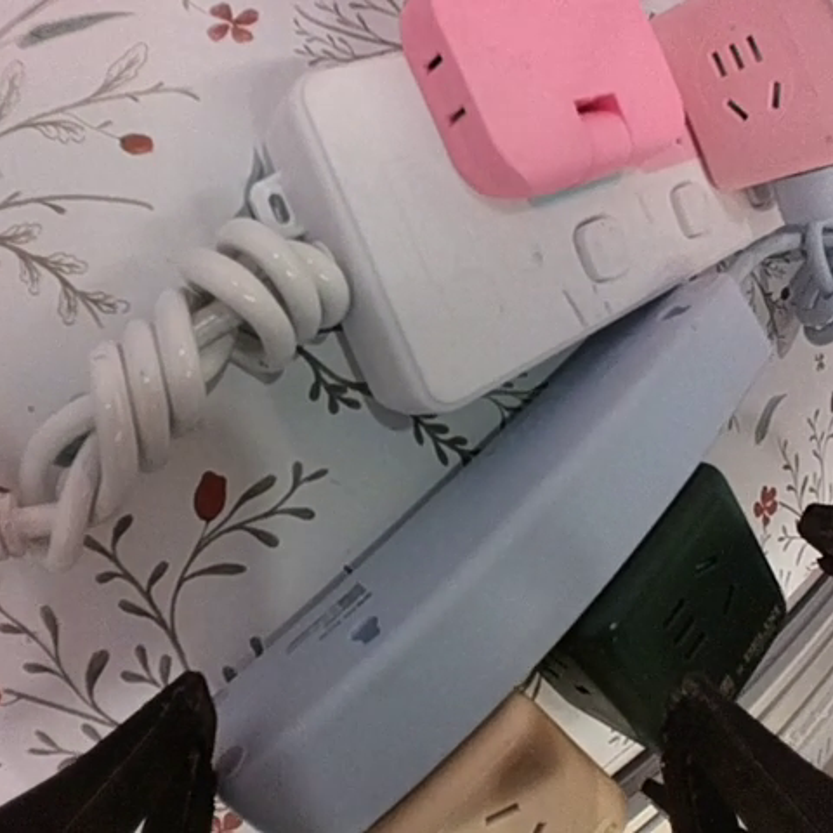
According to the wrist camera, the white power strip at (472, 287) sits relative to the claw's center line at 5.8 cm up.
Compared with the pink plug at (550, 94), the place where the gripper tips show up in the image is lower.
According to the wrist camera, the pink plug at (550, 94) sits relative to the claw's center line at 10.0 cm up.
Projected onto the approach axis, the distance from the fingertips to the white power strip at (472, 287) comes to 6.0 cm.
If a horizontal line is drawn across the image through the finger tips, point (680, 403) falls above it.
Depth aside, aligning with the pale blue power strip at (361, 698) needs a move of 1.4 cm left and 0.2 cm up.
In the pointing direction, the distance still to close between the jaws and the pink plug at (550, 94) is 6.7 cm.
